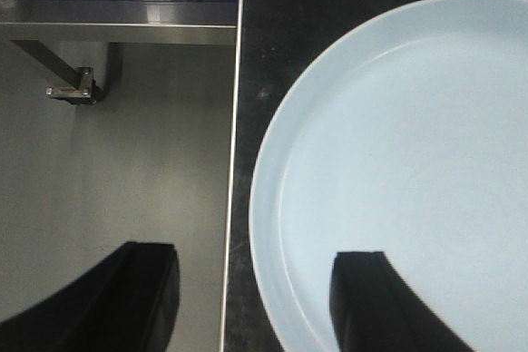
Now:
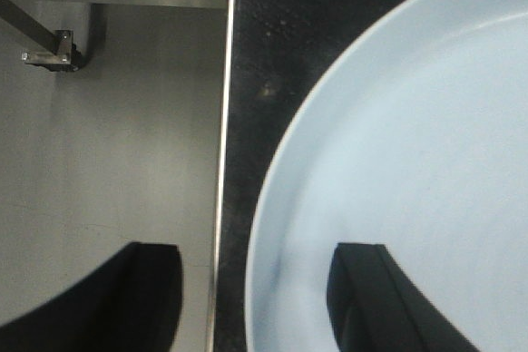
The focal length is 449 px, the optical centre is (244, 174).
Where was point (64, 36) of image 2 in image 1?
[86, 73]
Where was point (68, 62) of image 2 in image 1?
[88, 95]
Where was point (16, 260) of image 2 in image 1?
[34, 281]
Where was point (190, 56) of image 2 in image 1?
[200, 90]
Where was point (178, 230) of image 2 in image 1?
[187, 252]
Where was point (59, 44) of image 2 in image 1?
[81, 80]
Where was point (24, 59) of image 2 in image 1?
[48, 93]
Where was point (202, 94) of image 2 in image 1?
[211, 125]
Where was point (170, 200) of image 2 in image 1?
[179, 222]
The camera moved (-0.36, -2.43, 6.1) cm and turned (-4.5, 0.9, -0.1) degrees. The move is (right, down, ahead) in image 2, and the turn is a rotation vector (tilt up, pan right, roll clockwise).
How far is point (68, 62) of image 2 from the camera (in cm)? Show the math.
Match in image 1: (88, 95)
Lens distortion: small
With the camera's turn undone = (88, 95) rotated by (4.5, -0.9, 0.1) degrees = (77, 57)
Shift in x = 77 - 68 = 9 px, too small to triangulate
Depth ≈ 88.0 cm
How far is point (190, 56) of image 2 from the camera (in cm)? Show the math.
Match in image 1: (200, 90)
Lens distortion: small
With the camera's turn undone = (200, 90) rotated by (4.5, -0.9, 0.1) degrees = (192, 53)
Shift in y = 53 - 56 = -3 px, too small to triangulate
Depth ≈ 96.5 cm
